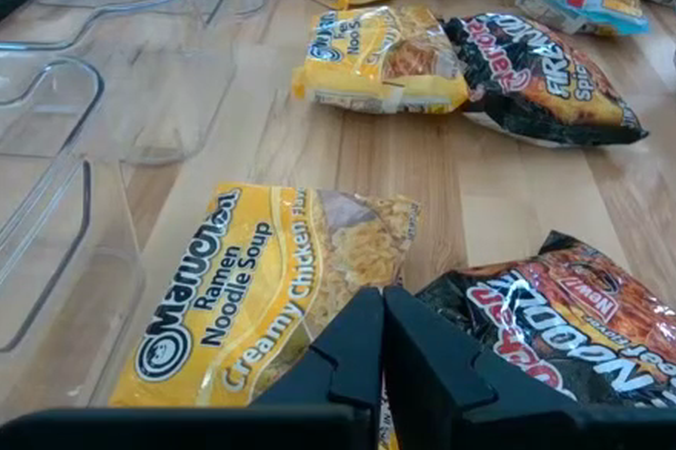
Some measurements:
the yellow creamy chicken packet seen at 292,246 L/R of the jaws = left
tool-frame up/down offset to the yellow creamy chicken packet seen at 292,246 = 3.3 centimeters down
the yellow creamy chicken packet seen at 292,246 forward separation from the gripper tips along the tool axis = 11.5 centimeters
